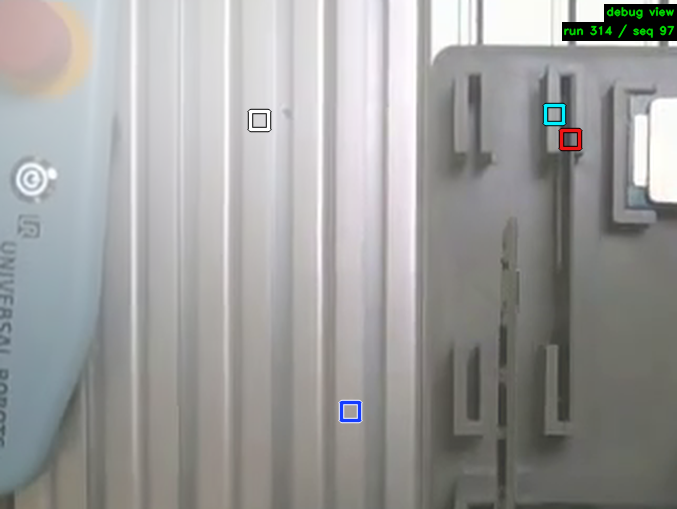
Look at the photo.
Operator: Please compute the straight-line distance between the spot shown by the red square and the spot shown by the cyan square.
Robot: 0.013 m
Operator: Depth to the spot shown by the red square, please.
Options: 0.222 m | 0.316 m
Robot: 0.316 m
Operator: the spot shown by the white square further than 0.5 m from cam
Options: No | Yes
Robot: No
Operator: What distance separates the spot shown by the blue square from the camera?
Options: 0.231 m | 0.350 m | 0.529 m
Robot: 0.350 m
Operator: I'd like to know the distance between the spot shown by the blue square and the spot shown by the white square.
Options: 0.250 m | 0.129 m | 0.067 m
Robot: 0.129 m
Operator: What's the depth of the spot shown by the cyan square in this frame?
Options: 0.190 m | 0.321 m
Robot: 0.321 m
